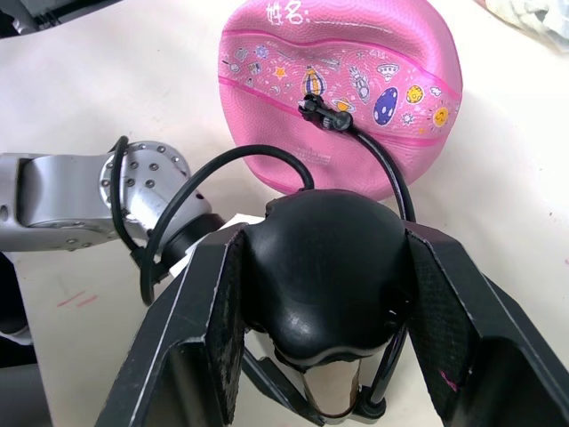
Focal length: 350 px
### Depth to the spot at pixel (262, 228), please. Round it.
9 cm

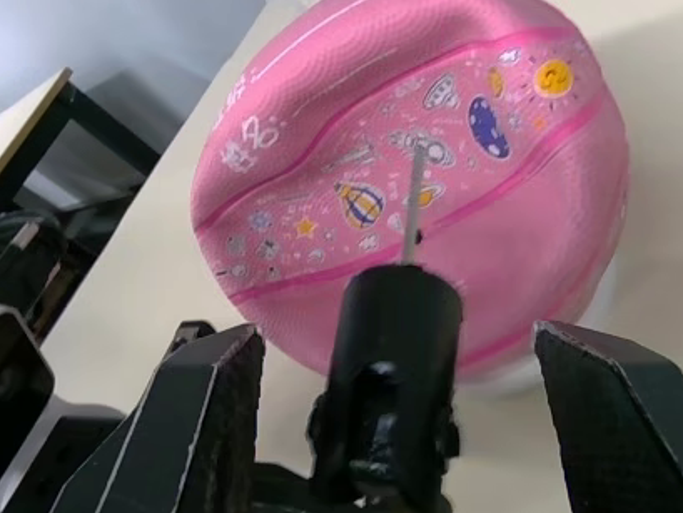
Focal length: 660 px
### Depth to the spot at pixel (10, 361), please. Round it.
16 cm

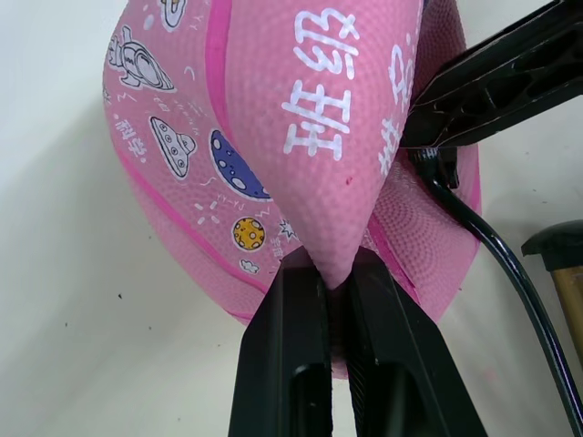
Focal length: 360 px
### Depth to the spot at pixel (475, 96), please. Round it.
11 cm

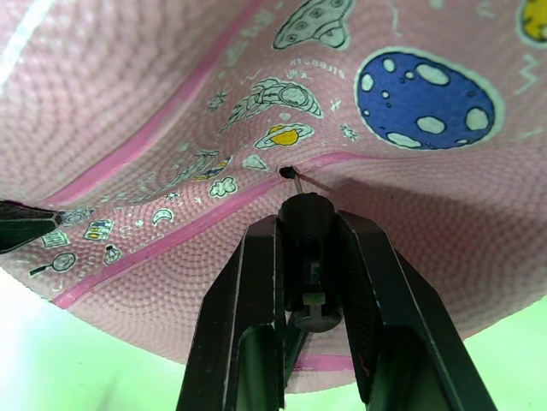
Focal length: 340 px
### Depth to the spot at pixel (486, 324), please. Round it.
8 cm

